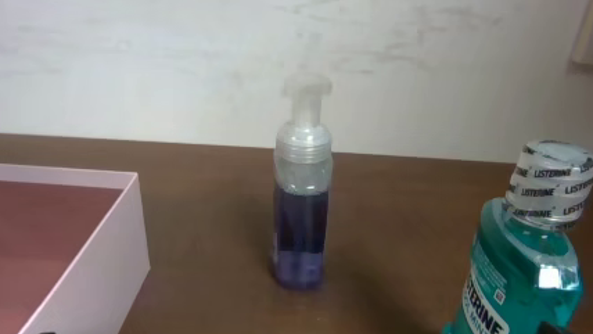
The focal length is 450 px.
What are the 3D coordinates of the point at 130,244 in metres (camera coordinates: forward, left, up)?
(0.335, 0.126, -0.059)

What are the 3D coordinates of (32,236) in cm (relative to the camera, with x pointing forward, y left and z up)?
(36.6, 22.2, -5.8)

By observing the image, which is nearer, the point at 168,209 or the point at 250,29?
the point at 168,209

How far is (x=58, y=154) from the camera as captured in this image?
1.896 feet

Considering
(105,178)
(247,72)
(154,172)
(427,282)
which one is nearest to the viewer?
(105,178)

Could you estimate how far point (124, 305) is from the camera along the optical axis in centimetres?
32.1

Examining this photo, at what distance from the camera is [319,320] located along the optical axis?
1.111 feet

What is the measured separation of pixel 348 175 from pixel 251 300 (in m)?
0.258

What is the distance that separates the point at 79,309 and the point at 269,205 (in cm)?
26.5

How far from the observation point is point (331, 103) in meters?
0.611

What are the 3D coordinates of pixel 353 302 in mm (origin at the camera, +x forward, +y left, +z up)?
(359, -46, -110)

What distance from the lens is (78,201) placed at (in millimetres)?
347

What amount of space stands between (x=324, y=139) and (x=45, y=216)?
234 millimetres

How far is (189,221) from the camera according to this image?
1.489ft

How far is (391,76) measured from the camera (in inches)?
23.50

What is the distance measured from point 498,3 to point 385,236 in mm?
327

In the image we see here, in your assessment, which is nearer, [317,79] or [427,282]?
[427,282]

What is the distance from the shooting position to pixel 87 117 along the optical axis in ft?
2.045

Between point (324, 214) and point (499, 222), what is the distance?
154 mm

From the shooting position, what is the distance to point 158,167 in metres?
0.560

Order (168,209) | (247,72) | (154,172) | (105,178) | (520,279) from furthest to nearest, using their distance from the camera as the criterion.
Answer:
(247,72) > (154,172) > (168,209) > (105,178) > (520,279)

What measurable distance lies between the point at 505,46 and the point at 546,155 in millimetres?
436

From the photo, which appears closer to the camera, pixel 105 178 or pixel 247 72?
pixel 105 178
